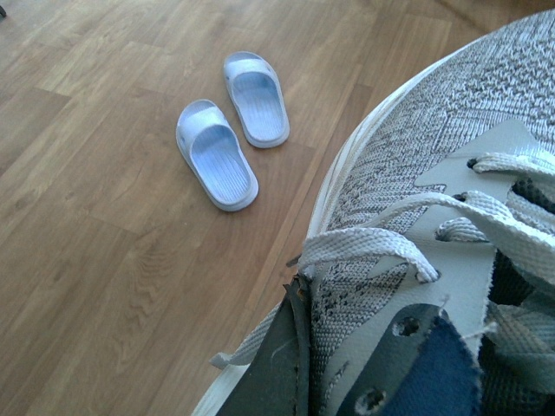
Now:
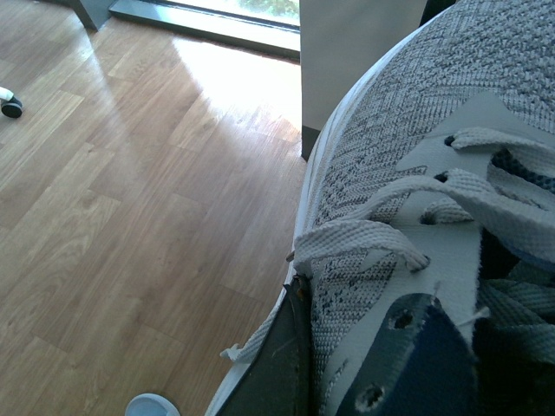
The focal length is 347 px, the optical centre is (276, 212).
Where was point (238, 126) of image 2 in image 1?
hidden
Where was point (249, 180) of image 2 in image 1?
hidden
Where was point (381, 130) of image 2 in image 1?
moved
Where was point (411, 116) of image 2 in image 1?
moved
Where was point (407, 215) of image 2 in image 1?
moved
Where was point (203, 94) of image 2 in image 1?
hidden
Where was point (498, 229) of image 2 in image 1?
on the gripper
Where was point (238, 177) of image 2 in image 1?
hidden
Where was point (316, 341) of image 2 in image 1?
on the gripper
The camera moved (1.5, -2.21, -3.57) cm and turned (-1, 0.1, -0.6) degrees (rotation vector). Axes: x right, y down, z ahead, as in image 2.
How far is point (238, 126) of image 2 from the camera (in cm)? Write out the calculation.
Same point in image 1: hidden, so can't triangulate
Depth by eye ≈ 94.7 cm
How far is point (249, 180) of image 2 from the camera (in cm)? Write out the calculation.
Same point in image 1: hidden, so can't triangulate
Depth by eye ≈ 85.1 cm
